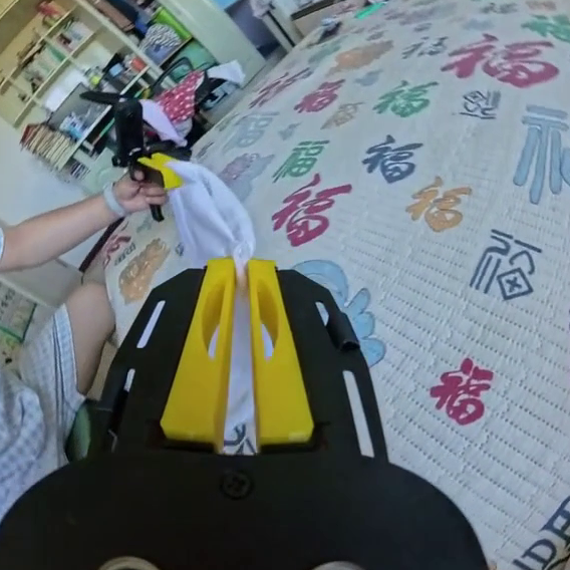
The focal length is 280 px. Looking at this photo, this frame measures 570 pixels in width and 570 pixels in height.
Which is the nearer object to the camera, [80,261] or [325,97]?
[325,97]

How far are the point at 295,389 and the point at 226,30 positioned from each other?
2.881m

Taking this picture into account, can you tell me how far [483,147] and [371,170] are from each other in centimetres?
15.2

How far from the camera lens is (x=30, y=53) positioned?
1.233 m

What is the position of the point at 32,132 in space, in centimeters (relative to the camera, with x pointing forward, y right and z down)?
(144.7, -198.9, -122.1)

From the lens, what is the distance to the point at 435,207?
0.933 ft

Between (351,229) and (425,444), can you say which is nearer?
(425,444)

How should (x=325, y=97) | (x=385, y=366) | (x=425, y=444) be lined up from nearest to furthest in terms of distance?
(x=425, y=444), (x=385, y=366), (x=325, y=97)

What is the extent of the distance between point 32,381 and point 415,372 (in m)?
0.691

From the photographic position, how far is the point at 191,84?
109.5 cm

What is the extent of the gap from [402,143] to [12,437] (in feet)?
2.493

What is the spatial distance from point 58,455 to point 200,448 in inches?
22.47

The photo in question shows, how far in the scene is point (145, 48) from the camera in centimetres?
159.8

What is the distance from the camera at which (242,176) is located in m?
0.566

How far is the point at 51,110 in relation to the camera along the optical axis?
66.46 inches

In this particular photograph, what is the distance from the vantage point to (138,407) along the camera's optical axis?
5.9cm

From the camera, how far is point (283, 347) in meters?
0.080

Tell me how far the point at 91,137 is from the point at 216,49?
4.388 ft

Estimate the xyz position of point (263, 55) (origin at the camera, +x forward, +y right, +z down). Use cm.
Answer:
(224.3, -13.4, -227.4)

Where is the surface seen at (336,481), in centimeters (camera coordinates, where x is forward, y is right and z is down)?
(4.9, 1.2, 3.9)

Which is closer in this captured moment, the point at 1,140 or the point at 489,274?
the point at 489,274

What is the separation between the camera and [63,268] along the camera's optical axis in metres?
2.325

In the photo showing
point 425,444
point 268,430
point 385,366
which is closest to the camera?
point 268,430
